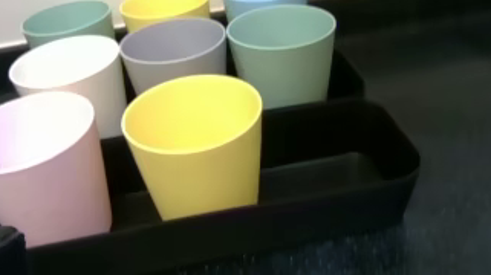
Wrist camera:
Which side of the image has the pink cup at (58, 203) in it, right or left?
left
Viewed upside down, would the pink cup at (58, 203) look higher in the photo than the yellow cup at (191, 119)?
yes
With a gradient filter shading the upper part of the frame, which of the yellow cup at (191, 119) or the pink cup at (58, 203) receives heavier shading?
the yellow cup
